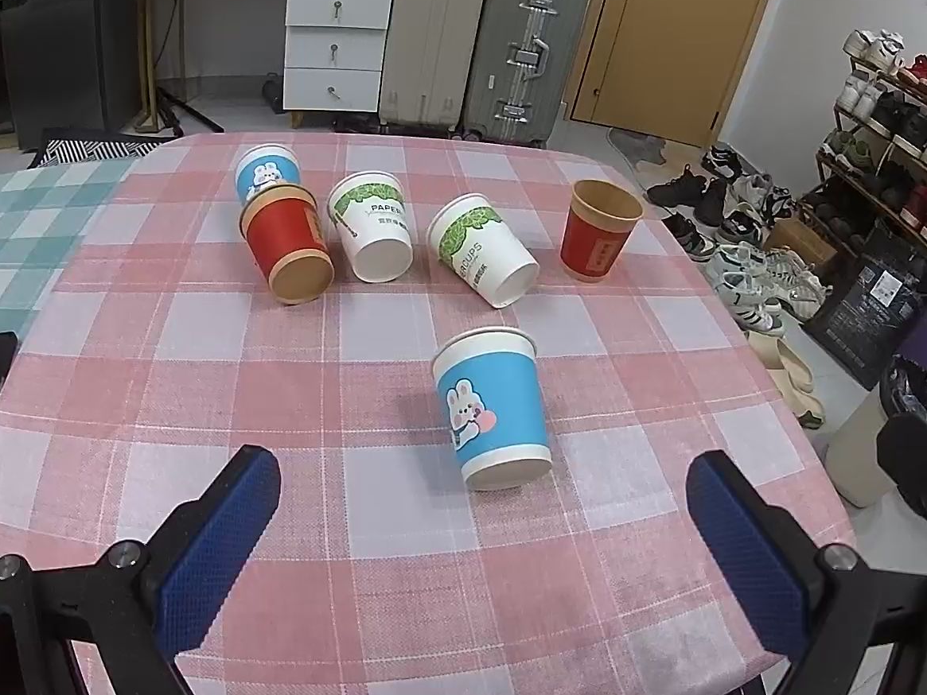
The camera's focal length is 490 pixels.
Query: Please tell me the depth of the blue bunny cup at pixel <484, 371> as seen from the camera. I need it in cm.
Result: 29.2
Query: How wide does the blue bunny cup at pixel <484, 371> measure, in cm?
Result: 6.1
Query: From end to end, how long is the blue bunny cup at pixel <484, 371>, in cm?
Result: 10.0
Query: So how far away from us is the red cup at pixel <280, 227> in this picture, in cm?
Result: 36.9
